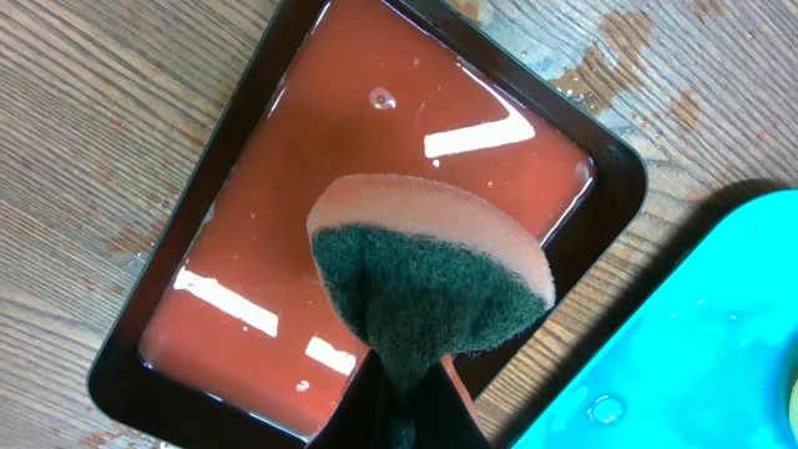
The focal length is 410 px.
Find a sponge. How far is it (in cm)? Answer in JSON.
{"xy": [433, 266], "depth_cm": 7.7}
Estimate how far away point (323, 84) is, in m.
0.20
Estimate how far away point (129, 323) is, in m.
0.21
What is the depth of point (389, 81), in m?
0.21
